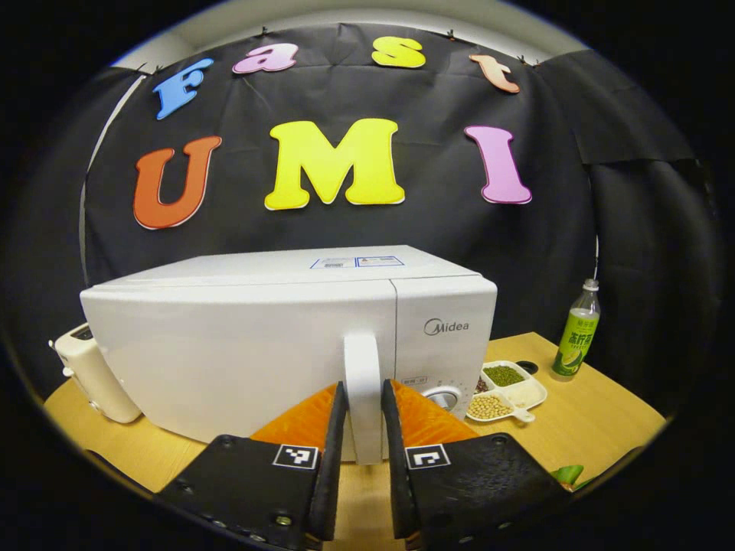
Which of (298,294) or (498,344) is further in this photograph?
(498,344)

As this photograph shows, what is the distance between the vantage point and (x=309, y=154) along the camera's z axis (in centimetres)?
51.9

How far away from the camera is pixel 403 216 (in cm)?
57.0

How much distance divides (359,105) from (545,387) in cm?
83.3

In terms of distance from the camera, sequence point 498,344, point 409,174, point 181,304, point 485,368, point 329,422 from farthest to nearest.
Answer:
point 409,174, point 498,344, point 485,368, point 181,304, point 329,422

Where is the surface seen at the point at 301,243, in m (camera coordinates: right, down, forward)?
(-0.156, -0.085, 0.557)

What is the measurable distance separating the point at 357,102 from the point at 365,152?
19.1cm

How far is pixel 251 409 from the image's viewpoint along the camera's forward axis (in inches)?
6.18

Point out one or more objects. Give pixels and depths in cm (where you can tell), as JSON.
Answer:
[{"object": "white box-shaped microwave oven", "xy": [281, 337], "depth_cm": 14.7}, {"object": "green label", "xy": [578, 337]}, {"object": "light wooden desk", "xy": [595, 413]}, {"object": "small cream-coloured appliance", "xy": [93, 370]}]

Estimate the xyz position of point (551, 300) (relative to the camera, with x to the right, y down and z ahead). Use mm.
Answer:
(584, 88, 615)

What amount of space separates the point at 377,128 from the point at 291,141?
220 mm

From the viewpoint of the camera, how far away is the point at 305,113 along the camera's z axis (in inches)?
19.48

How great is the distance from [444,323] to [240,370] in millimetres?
150

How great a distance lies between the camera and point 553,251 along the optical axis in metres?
0.591

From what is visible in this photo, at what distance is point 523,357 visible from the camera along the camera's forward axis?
0.409m

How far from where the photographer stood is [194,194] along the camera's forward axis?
1.592 ft

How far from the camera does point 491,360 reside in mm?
413

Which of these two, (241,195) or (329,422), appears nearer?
(329,422)
